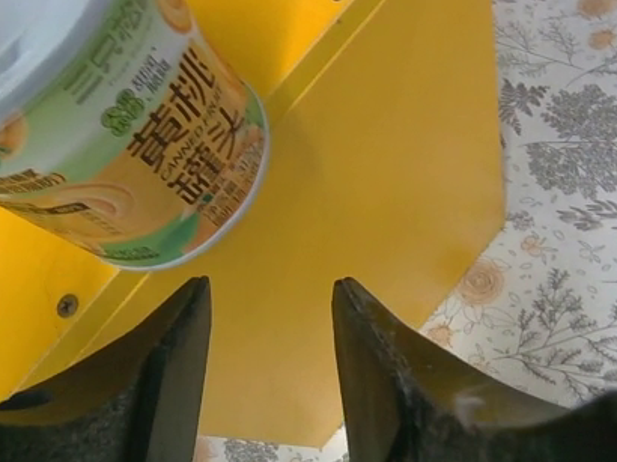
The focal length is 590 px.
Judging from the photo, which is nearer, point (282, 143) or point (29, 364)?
point (29, 364)

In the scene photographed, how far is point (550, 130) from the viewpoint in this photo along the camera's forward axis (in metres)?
0.519

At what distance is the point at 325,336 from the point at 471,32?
0.594 ft

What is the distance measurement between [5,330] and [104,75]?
11.3cm

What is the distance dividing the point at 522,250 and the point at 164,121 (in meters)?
0.416

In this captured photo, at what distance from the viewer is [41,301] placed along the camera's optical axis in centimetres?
18.6

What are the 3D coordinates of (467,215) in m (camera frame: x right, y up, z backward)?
(0.108, 0.011, -0.409)

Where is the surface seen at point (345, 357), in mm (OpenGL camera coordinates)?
(8, -26, -124)

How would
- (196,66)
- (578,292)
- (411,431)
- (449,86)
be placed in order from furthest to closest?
1. (578,292)
2. (449,86)
3. (196,66)
4. (411,431)

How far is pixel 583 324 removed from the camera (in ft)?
1.502

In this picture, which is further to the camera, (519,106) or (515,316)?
(519,106)

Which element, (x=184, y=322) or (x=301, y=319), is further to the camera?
(x=301, y=319)

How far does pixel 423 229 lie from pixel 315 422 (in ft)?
0.545

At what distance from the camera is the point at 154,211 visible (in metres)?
0.147

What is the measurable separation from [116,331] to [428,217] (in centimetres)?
21.2

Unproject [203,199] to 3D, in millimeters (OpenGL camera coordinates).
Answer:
(-28, 8, -156)

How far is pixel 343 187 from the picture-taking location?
254 millimetres

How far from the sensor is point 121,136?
12.5 cm

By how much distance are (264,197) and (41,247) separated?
0.079 m

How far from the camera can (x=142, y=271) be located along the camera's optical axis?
18.8 centimetres

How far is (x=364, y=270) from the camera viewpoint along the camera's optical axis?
32.8cm

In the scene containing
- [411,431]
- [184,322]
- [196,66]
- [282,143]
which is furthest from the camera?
[282,143]

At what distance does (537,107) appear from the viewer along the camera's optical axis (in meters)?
0.530
